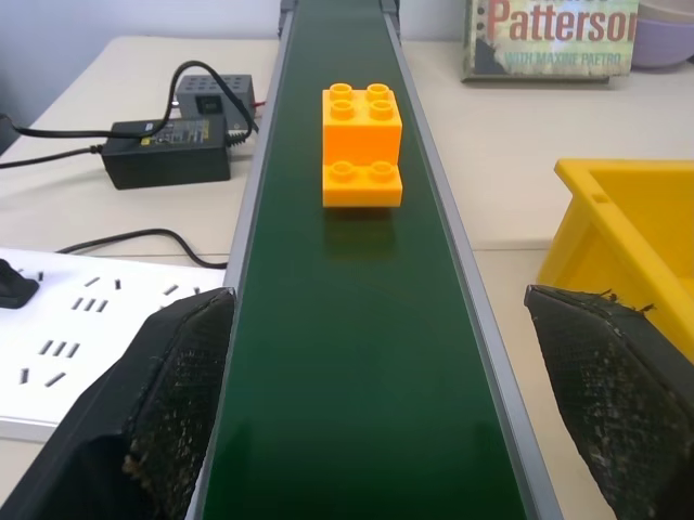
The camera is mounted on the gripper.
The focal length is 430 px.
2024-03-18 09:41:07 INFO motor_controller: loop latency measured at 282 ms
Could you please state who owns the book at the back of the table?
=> The photograph does not show who owns the book.
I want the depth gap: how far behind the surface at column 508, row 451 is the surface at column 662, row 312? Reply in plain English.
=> By about 30 mm.
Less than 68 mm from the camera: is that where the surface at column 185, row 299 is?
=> No.
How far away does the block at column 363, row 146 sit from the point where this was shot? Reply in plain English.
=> Approximately 177 mm.
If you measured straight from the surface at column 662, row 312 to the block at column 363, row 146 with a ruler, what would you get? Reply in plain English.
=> About 126 mm.
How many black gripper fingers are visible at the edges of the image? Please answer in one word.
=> Two
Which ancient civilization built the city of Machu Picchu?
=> The Inca civilization
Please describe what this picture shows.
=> The picture shows an orange toy brick shape with studs on a dark green belt between two black gripper fingers, with a white power strip and a black adapter on the left and a yellow bin on the right.
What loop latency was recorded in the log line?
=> 282 ms
